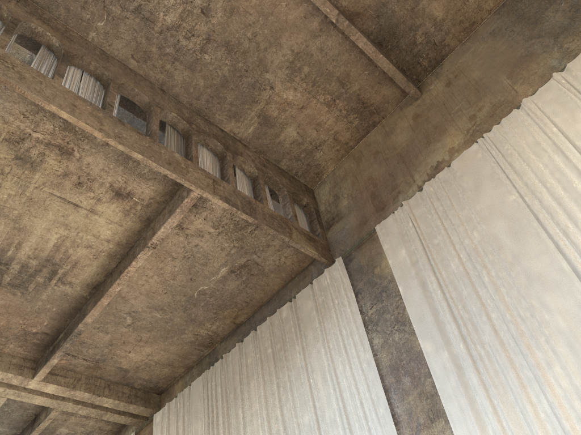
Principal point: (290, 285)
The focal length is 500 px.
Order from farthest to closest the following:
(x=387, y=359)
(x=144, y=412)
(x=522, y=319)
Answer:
1. (x=144, y=412)
2. (x=387, y=359)
3. (x=522, y=319)

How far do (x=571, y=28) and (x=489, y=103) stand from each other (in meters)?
1.69

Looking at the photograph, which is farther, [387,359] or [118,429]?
[118,429]

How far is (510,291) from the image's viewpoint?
7.40 meters

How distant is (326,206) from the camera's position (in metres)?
12.1

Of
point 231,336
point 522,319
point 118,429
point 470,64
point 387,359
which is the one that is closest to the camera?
point 522,319

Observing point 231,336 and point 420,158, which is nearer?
point 420,158

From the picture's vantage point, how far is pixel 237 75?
10.4 meters

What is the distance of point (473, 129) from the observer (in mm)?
9431

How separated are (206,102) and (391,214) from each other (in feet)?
15.3

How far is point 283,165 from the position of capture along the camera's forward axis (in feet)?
40.1

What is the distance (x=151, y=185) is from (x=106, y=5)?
3.32 m

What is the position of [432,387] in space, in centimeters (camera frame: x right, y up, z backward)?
(227, -164, -800)

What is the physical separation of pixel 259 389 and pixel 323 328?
2199 mm

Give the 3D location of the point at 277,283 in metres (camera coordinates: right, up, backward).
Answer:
(-0.32, 0.03, -12.07)

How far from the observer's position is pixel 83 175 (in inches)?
359

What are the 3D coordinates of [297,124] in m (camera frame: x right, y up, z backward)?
(0.16, 3.69, -11.46)

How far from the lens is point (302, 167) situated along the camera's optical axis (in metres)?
12.3

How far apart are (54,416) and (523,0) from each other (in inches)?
594

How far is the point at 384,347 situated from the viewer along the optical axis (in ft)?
29.7

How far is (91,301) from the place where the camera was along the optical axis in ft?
37.1

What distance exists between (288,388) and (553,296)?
5460 millimetres

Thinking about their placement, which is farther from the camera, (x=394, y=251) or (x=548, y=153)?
(x=394, y=251)
